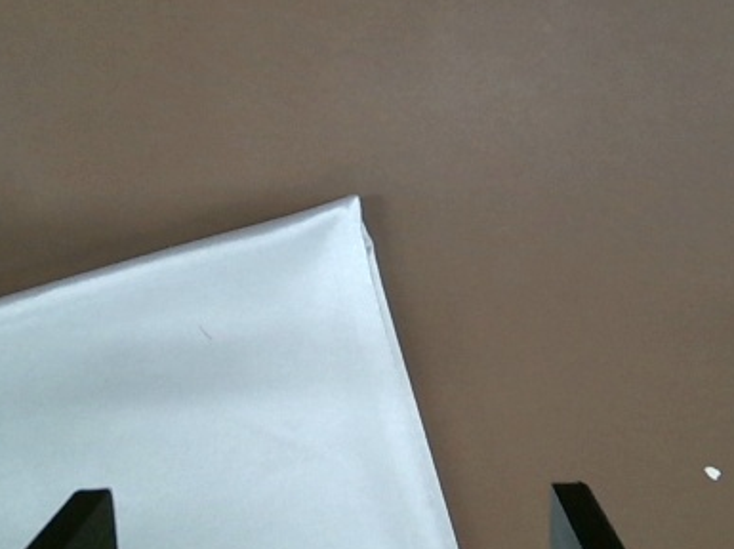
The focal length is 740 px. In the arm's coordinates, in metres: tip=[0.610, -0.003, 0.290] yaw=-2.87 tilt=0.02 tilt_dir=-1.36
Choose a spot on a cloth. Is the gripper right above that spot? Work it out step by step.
Cloth: at (151, 416)
Where the gripper would land: (360, 283)
Gap right in the image ≈ -0.131 m
Gap up in the image ≈ -0.084 m
Image right, in the arm's axes = (cos(yaw), sin(yaw)) = (cos(-2.87), sin(-2.87)) = (-0.963, -0.268)
Image up, in the arm's axes = (-sin(yaw), cos(yaw)) = (0.268, -0.963)
Move = gap right × image right + gap up × image up = -0.131 × (-0.963, -0.268) + (-0.084) × (0.268, -0.963) = (0.104, 0.116) m
New position = tip + move = (0.610, -0.003) + (0.104, 0.116) = (0.714, 0.113) m
Distance to move = √(0.104² + 0.116²) = 0.156 m
Lined up (within 0.02 m)? 0.156 ≥ 0.02, so no
